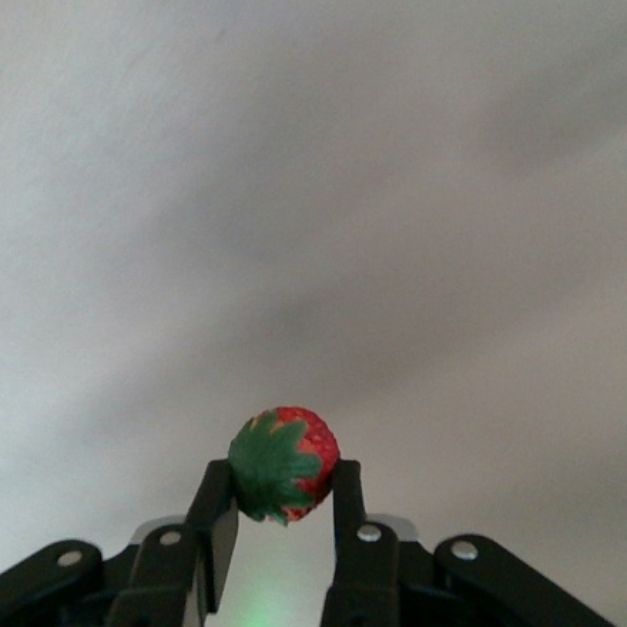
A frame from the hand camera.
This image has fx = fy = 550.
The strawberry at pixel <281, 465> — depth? 14.5 centimeters
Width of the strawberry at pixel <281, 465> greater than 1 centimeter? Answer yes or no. yes
